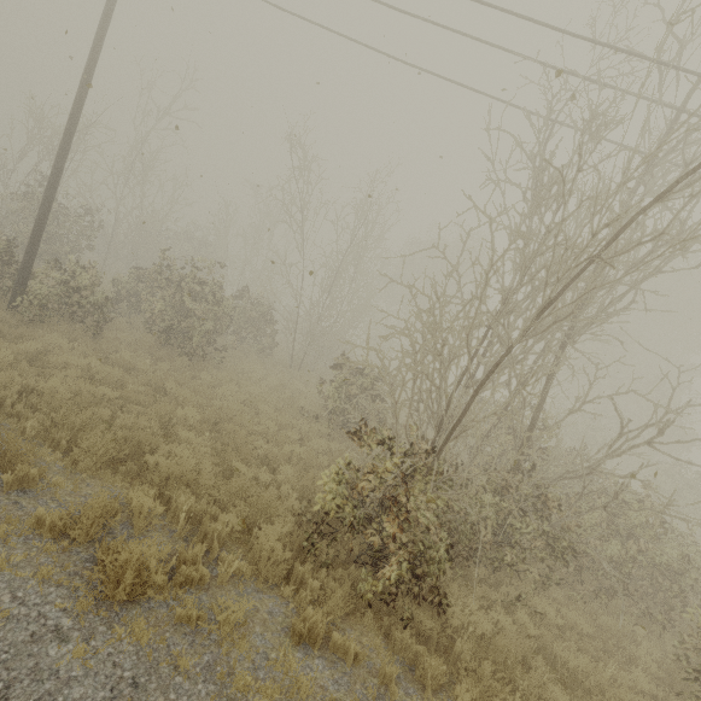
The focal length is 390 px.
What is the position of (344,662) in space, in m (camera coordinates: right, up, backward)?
(-0.07, -3.99, -4.79)

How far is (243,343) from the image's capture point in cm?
2033

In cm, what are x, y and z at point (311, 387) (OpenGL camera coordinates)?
(-176, -177, -1779)

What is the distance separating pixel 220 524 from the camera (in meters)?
5.92

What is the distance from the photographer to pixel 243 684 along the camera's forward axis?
3.99m

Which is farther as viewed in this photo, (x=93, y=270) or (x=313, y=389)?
(x=313, y=389)

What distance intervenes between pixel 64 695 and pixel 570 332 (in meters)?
9.12

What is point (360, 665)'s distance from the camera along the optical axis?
15.9 feet

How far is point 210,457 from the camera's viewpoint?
8.17m

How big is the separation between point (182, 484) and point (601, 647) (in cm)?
852

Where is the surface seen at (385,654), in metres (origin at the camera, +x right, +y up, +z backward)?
(0.49, -4.21, -5.18)

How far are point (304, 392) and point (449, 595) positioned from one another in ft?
31.7

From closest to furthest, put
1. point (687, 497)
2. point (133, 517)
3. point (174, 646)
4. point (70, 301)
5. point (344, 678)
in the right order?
point (174, 646) < point (344, 678) < point (133, 517) < point (70, 301) < point (687, 497)

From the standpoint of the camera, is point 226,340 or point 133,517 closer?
point 133,517

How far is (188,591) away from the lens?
4971mm

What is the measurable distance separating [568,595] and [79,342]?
14.6 meters

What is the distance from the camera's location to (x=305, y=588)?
5.67 meters

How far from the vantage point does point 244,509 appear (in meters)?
6.65

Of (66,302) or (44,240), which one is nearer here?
(66,302)

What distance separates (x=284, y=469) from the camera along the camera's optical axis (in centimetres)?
879

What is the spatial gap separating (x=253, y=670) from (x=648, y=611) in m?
9.38

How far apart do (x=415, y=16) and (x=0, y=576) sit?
42.8 ft

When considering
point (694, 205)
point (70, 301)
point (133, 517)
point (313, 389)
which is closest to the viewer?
point (133, 517)
